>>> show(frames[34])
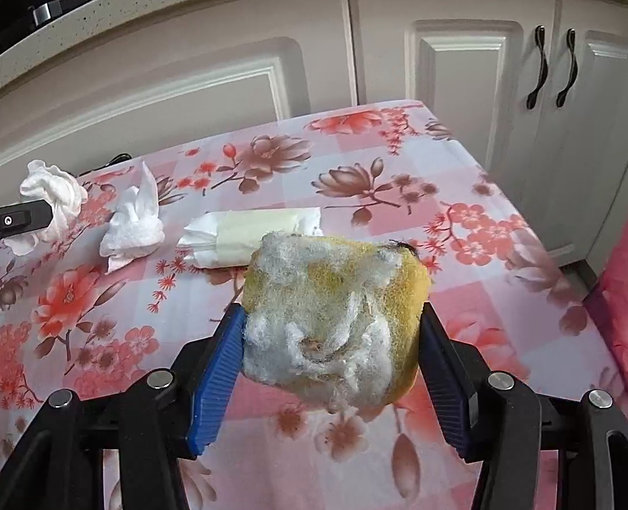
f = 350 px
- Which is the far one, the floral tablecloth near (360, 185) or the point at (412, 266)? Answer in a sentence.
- Of the floral tablecloth near (360, 185) and the point at (412, 266), the one with the larger depth is the floral tablecloth near (360, 185).
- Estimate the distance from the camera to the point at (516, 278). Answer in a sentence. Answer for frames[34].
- The point at (516, 278) has a depth from the camera of 19.9 centimeters.
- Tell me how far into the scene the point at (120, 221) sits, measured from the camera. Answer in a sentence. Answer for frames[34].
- From the lens, the point at (120, 221) is about 23.9 centimeters away.
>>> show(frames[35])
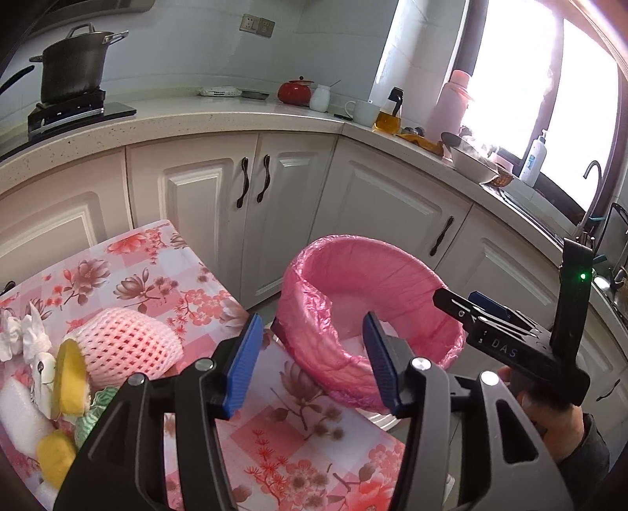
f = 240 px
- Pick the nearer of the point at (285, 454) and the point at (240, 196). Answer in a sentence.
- Depth-wise, of the point at (285, 454) and the point at (240, 196), the nearer is the point at (285, 454).
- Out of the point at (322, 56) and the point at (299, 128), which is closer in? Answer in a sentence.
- Of the two, the point at (322, 56) and the point at (299, 128), the one nearest the camera is the point at (299, 128).
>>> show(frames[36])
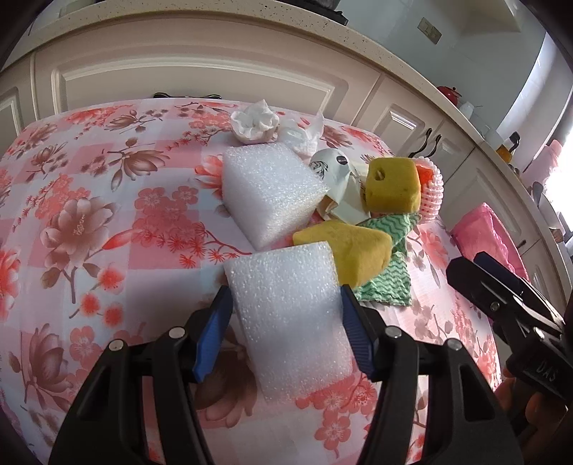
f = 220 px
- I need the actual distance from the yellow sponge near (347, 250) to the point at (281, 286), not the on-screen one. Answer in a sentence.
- The straight-line distance between the yellow sponge near (347, 250) and the point at (281, 286) is 6.0 centimeters.
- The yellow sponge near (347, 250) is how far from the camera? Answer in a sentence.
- Relative to the camera, the yellow sponge near (347, 250) sits at a depth of 14.2 centimeters.
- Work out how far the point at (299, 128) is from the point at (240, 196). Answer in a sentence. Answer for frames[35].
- In the real scene, the point at (299, 128) and the point at (240, 196) are separated by 21.9 centimeters, point to point.
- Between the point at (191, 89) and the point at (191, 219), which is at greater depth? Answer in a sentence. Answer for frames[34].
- Measured from the camera, the farther of the point at (191, 89) and the point at (191, 219) is the point at (191, 89).
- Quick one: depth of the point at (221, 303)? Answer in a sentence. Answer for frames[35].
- The range from the camera to the point at (221, 303) is 30.3 centimeters.
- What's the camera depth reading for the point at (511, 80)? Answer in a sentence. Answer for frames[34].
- Looking through the camera, the point at (511, 80) is about 39.3 centimeters away.
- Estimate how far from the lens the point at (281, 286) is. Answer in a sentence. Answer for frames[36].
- From where the picture was taken, the point at (281, 286) is about 10.3 centimeters away.
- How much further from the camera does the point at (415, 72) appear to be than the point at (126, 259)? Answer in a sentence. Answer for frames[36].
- The point at (415, 72) sits deeper in the scene than the point at (126, 259), by 18.5 centimeters.
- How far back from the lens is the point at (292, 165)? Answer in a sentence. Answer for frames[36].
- The depth of the point at (292, 165) is 17.2 centimeters.
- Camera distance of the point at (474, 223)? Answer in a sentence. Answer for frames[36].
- The point at (474, 223) has a depth from the camera of 29.2 centimeters.
